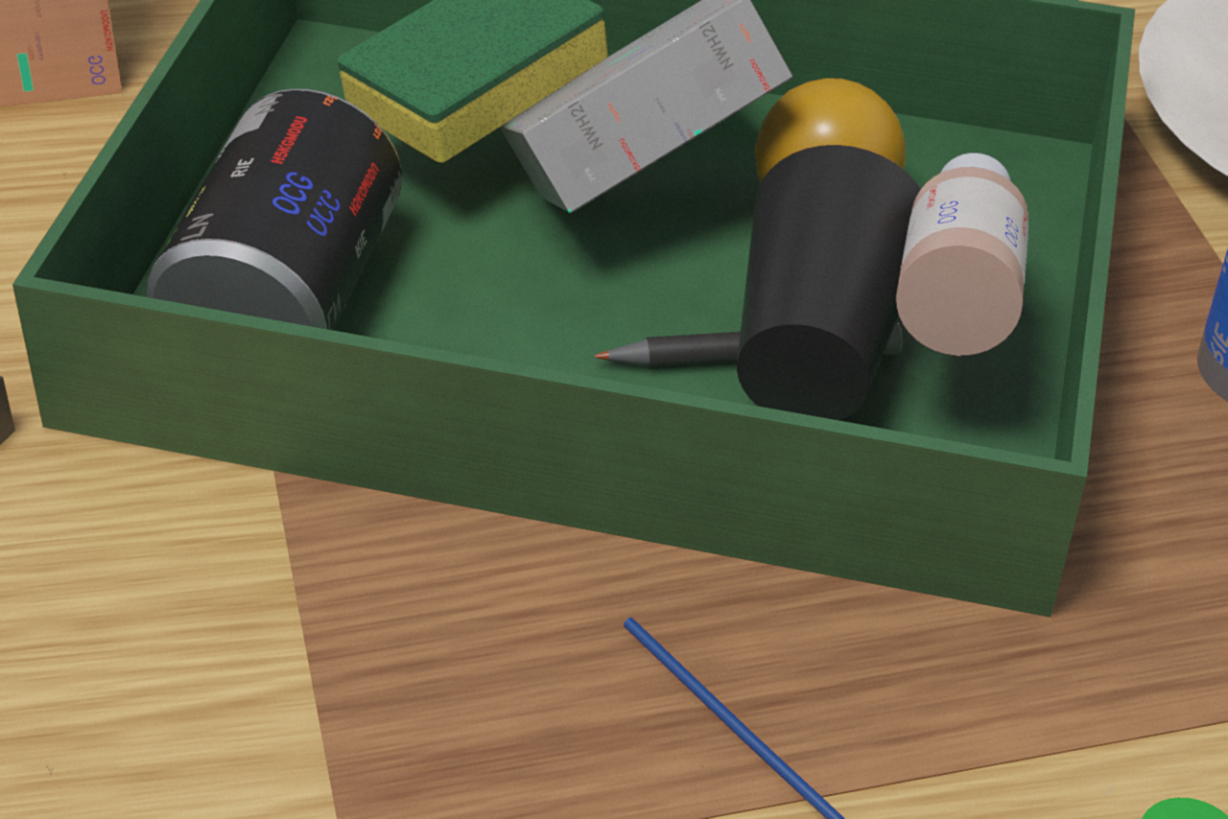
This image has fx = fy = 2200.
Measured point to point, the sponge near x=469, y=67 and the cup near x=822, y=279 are 0.193 metres apart.
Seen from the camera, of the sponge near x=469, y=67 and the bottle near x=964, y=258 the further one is the sponge.
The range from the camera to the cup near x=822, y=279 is 0.842 metres.
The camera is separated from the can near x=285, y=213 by 0.857 metres.
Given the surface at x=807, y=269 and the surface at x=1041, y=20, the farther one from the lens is the surface at x=1041, y=20.
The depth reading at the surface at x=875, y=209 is 0.871 metres.
